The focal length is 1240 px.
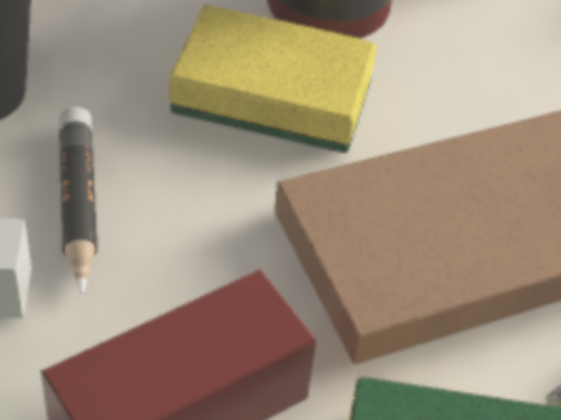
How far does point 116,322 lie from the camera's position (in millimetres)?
539

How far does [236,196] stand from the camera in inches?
23.28

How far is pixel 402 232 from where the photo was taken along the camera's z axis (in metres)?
0.554

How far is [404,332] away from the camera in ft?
1.729

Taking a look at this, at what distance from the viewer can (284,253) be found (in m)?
0.570
